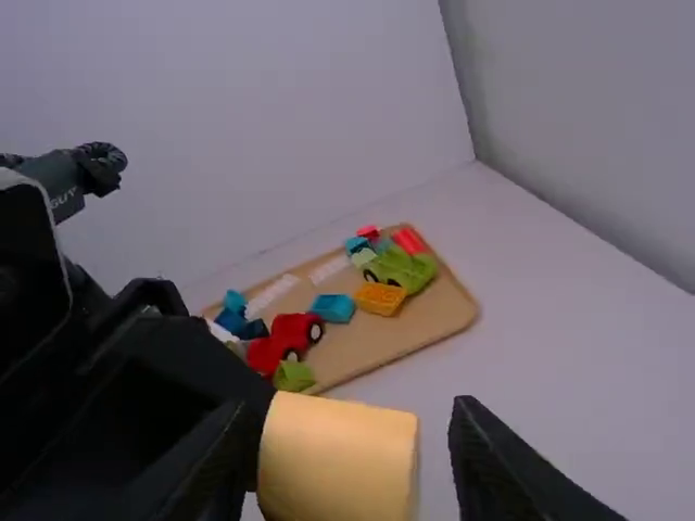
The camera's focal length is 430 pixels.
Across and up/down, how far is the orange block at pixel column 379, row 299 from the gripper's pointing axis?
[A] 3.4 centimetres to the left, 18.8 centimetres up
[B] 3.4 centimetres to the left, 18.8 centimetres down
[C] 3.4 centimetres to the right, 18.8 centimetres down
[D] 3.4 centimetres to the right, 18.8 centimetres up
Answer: [C]
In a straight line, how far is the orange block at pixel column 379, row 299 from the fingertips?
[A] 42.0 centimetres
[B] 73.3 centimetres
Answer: [A]
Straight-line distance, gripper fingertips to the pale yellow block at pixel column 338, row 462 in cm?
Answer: 1.5 centimetres
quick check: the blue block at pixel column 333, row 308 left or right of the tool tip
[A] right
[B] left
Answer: [B]
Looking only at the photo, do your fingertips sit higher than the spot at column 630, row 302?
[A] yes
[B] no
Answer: [B]
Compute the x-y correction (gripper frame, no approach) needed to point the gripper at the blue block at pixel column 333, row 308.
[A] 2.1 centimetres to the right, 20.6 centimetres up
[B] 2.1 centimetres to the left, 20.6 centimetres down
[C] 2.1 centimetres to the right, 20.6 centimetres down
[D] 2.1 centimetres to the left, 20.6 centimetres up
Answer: [B]
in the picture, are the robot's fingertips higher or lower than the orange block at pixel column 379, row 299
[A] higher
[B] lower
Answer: [B]
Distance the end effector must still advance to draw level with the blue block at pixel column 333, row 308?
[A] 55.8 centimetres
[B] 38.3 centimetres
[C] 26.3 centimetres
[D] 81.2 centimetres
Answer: [B]
